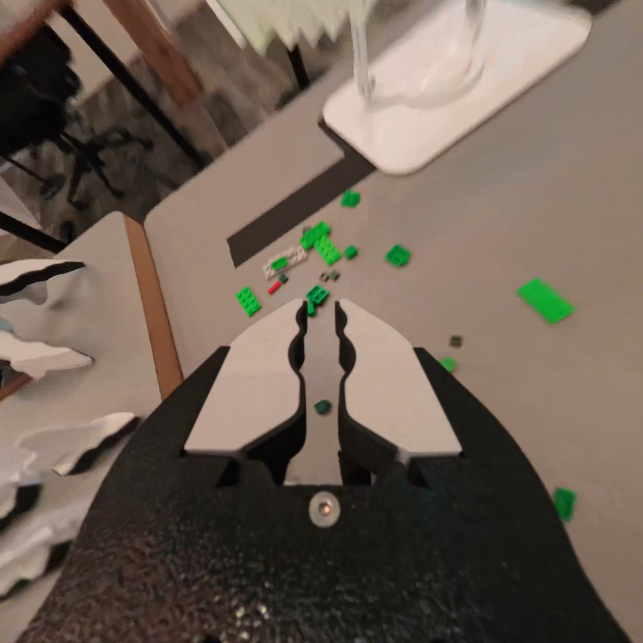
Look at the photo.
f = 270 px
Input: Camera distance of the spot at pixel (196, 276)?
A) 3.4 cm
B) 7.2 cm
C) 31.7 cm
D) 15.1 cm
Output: C
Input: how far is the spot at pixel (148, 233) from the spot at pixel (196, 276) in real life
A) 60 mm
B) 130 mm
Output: B
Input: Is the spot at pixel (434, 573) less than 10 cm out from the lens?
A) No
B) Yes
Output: B
